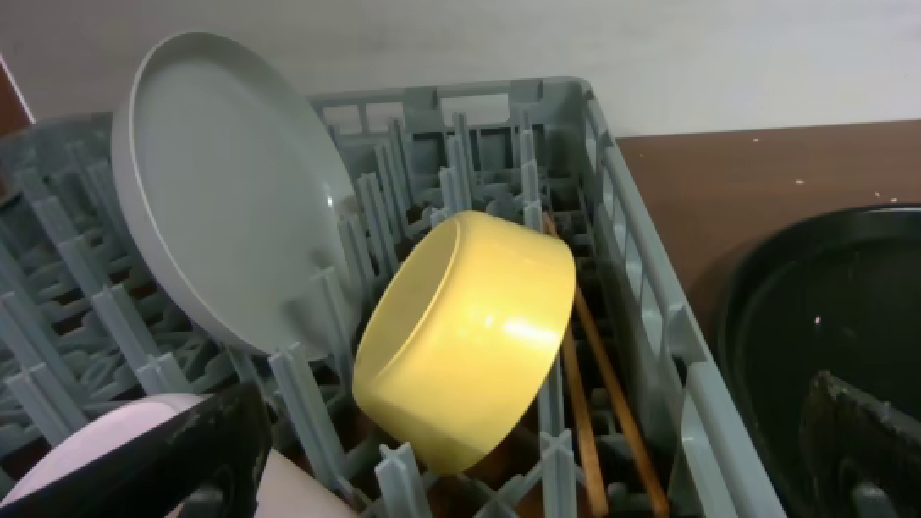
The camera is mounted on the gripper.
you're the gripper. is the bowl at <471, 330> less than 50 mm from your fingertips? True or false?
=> False.
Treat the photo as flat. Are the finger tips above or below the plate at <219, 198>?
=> Below.
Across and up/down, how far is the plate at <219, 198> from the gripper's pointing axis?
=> 168 mm left; 46 mm down.
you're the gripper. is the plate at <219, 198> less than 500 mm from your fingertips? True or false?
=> True.
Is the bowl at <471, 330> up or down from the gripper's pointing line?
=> Down.
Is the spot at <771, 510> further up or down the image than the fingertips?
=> Down.
